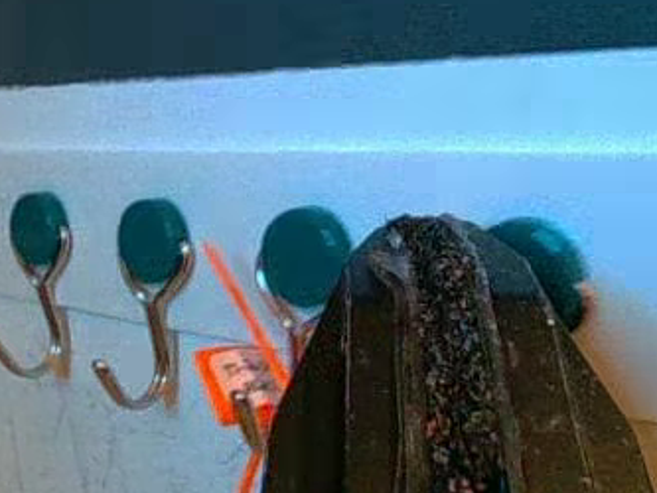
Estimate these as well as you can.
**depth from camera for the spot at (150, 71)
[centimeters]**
About 17.3 cm.

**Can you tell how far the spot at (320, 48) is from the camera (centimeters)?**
I'd estimate 14.6 cm.

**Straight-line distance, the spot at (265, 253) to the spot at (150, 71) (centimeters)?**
approx 5.2 cm

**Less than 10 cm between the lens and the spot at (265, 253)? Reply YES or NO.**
NO.

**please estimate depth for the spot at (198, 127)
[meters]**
0.163 m from the camera.

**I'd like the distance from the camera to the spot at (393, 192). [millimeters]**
Around 135 mm.

